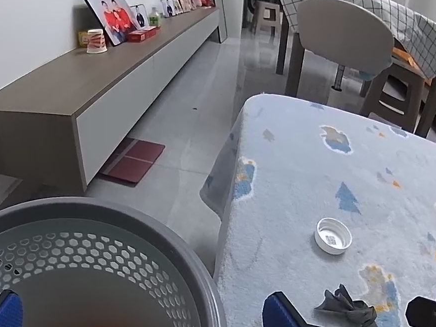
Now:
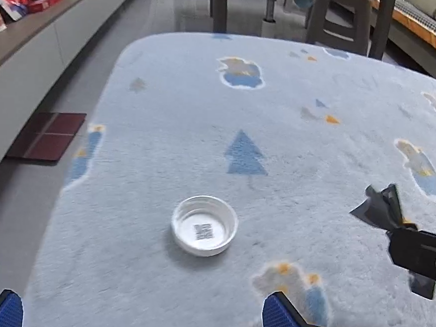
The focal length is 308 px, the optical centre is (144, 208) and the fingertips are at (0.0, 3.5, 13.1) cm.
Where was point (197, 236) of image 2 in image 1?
[328, 242]
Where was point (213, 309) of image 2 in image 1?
[341, 285]
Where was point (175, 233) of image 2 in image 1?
[320, 238]
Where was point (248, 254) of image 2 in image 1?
[355, 257]
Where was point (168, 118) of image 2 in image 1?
[296, 165]
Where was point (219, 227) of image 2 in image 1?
[338, 239]
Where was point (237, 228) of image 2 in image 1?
[351, 241]
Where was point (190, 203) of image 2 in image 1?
[324, 222]
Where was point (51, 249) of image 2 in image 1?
[240, 237]
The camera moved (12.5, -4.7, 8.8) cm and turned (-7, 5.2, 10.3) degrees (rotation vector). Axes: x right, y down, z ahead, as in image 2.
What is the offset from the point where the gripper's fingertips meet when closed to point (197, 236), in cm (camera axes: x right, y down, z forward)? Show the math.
Same point in image 1: (328, 242)
Lens distortion: too large to triangulate
Depth: about 19.0 cm
Right of the camera = (x - centre x) * depth / focal length = (197 - 144) * 19.0 / 308 = 3.3 cm
Down from the camera = (y - centre y) * depth / focal length = (236 - 208) * 19.0 / 308 = 1.7 cm
From the fingertips = (right, down, depth) - fingertips = (3.3, 1.7, 19.0) - (0.0, 3.5, 13.1) = (3.3, -1.8, 5.9) cm
Between the fingers? no
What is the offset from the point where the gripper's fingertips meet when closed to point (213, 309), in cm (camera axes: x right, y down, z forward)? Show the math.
Same point in image 1: (341, 285)
Lens distortion: large, but it has little effect on this depth
Corrected for the turn = (341, 285) rotated by (7, -5.2, -10.3) degrees = (308, 212)
Shift in y = 212 - 309 = -97 px
Pixels from centre = 212 - 208 = 4 px
Depth = (focal length * move down - pixels from centre * move ahead) / shift = (308 * (-4.7) - 4 * 8.8) / (-97) = (-1447.6 - 35.2) / (-97) = -1482.8 / (-97) = 15.3 cm
Right of the camera: about 3.7 cm
Down from the camera: about 5.4 cm
From the fingertips = (right, down, depth) - fingertips = (3.7, 5.4, 15.3) - (0.0, 3.5, 13.1) = (3.7, 1.9, 2.2) cm
Between the fingers? no
